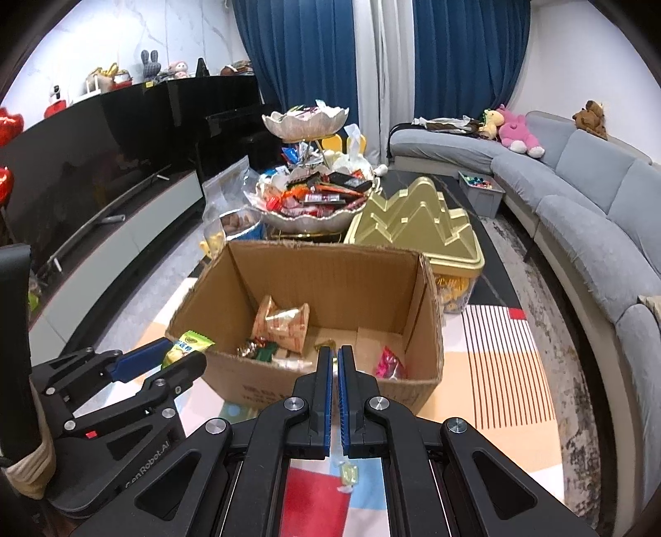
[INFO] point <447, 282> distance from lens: 34cm
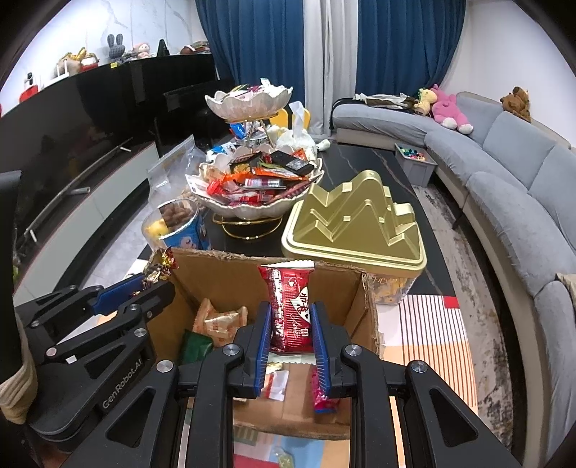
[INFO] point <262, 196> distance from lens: 39cm
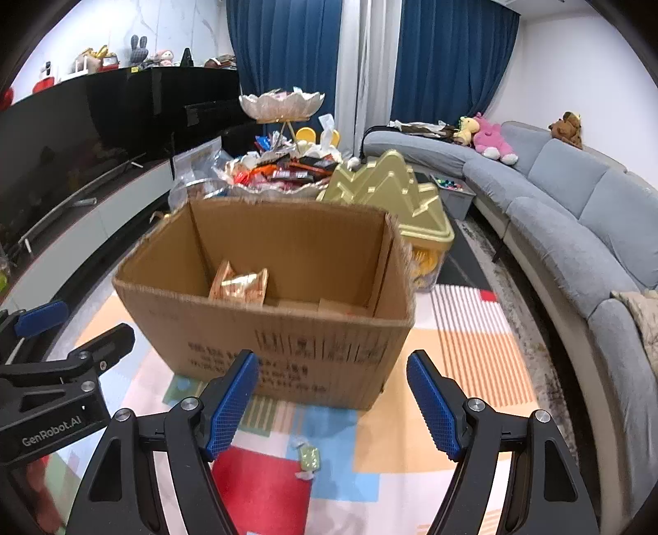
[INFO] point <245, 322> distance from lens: 15cm
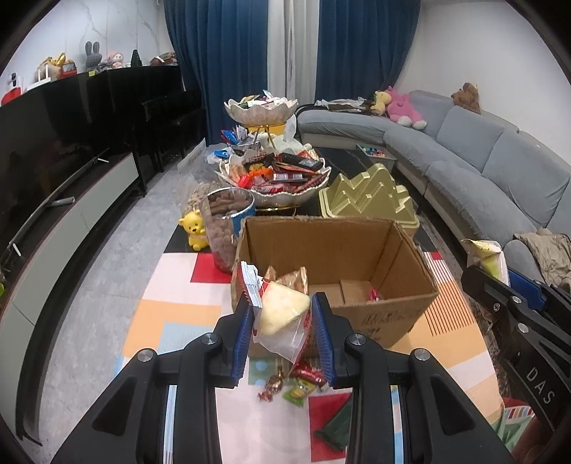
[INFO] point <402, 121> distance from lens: 167cm
